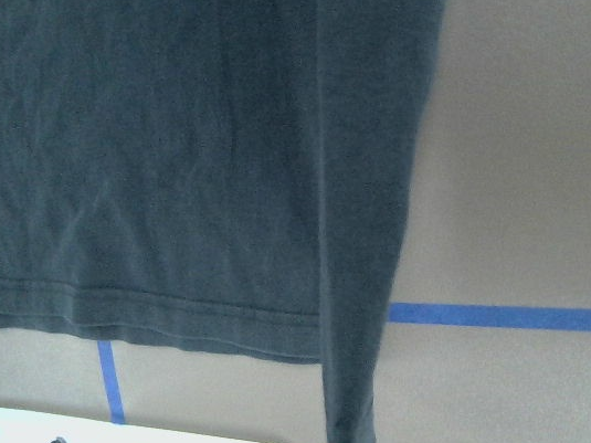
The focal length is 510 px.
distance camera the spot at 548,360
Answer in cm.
about 22.3 cm
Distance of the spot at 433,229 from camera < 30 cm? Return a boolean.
true
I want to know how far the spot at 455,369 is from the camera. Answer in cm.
about 23.7 cm
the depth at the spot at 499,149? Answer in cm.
about 21.1 cm
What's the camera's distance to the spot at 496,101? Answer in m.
about 0.207 m
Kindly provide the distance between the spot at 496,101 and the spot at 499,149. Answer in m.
about 0.020 m
